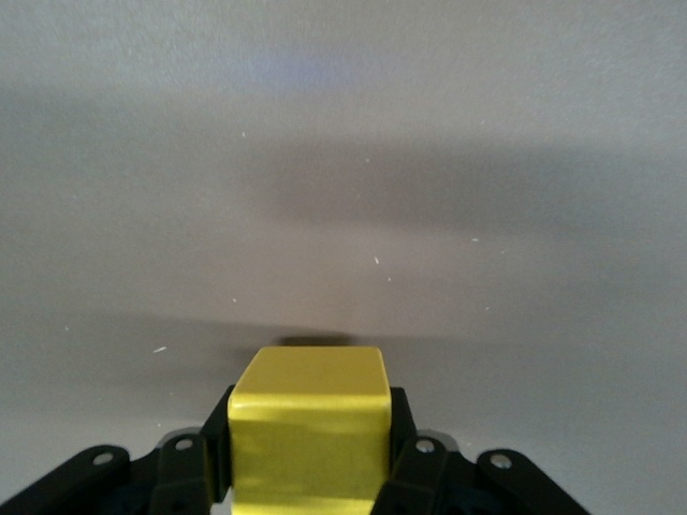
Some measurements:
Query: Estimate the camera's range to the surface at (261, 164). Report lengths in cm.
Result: 15.6 centimeters.
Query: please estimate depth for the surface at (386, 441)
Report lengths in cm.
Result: 12.7 centimeters.
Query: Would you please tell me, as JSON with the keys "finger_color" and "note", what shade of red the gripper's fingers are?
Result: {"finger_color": "black", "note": "The gripper's fingers are black, not red."}
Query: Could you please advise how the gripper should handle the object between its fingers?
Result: Keep a steady, even grip on its two opposite sides so that it doesn't slip or tilt.
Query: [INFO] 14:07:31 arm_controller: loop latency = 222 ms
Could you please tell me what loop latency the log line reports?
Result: The log line reports a loop latency of 222 ms.
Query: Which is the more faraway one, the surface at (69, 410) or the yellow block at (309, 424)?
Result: The surface at (69, 410).
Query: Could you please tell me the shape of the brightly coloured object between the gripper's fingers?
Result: It is a box-like block with slightly rounded edges.
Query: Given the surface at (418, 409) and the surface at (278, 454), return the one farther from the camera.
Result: The surface at (418, 409).
